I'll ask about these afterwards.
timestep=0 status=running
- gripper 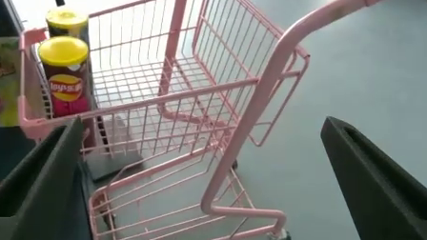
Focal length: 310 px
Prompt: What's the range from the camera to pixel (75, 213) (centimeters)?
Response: 95.8

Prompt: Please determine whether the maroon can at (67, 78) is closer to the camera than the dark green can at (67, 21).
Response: Yes

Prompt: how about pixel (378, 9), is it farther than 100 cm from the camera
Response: Yes

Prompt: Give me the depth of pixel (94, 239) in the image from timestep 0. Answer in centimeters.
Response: 90.8

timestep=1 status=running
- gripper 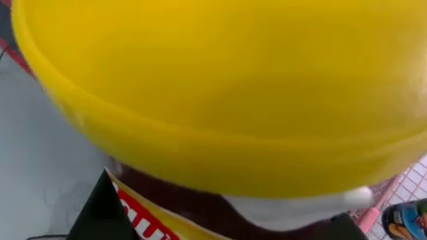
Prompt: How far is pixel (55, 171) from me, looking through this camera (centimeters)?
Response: 115.0

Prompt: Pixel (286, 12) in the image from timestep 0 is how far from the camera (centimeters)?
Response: 243.2

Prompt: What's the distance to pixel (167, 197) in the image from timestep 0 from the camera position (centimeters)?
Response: 120.3

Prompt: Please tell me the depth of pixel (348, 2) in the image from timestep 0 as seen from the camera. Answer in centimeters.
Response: 46.7

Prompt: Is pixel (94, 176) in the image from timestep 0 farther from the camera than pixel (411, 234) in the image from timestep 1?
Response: Yes

